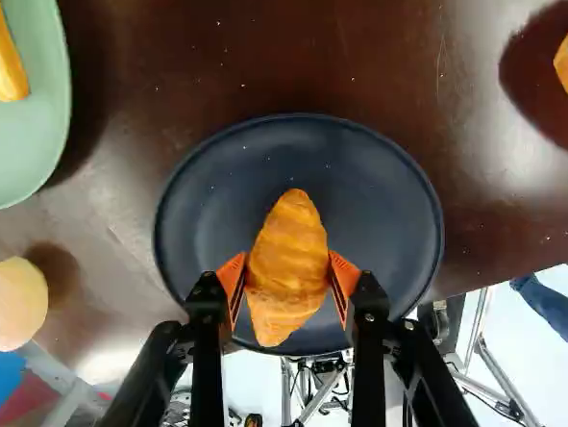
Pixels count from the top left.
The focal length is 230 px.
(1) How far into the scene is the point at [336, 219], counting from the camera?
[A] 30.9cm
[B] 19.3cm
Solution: [B]
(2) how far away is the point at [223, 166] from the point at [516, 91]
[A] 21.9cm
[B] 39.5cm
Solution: [A]
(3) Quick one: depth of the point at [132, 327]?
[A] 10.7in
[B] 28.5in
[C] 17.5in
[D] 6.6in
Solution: [A]
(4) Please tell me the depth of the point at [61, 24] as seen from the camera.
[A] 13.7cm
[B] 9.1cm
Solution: [A]
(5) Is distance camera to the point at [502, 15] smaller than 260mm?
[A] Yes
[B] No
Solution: [A]
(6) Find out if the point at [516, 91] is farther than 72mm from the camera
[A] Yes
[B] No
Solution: [A]
